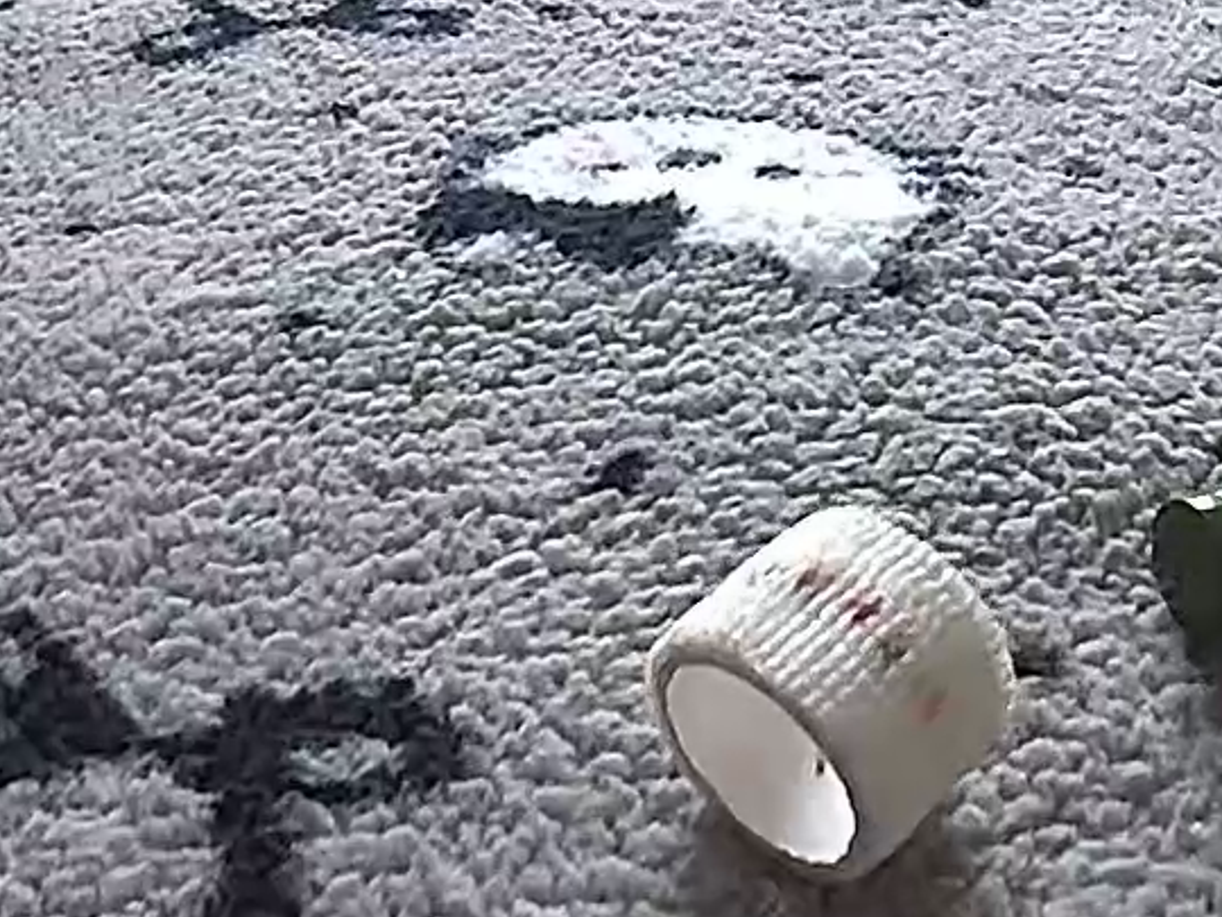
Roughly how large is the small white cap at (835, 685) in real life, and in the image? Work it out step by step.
Actual size ≈ 3.3 cm
Edge pixels: (727, 577), (947, 797)
Size in pixels = √((947 - 727)² + (797 - 577)²) = 311 px
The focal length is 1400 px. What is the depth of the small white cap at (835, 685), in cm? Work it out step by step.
Distance = focal length · actual size / size in pixels = 1400 · 3.3 / 311 = 14.9 cm
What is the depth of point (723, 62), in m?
0.29
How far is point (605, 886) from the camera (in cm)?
15.4
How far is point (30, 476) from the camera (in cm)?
20.0
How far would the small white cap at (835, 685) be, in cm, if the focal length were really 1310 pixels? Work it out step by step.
Distance = focal length · actual size / size in pixels = 1310 · 3.3 / 311 = 13.9 cm
